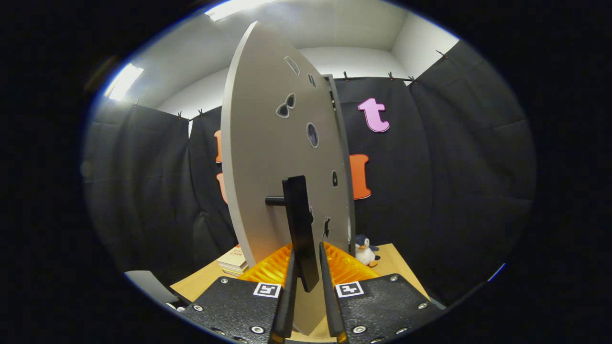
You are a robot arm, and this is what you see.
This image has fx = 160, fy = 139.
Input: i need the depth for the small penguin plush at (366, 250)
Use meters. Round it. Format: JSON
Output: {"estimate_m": 0.59}
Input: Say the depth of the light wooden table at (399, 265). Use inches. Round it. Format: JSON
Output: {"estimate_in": 20}
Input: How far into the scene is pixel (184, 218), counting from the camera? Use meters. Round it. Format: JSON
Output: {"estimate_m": 0.83}
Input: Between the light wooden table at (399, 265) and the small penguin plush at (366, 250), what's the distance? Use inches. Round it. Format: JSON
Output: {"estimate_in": 8}
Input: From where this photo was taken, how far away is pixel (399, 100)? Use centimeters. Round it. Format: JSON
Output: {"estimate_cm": 76}
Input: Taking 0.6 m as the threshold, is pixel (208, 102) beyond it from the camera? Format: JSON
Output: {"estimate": true}
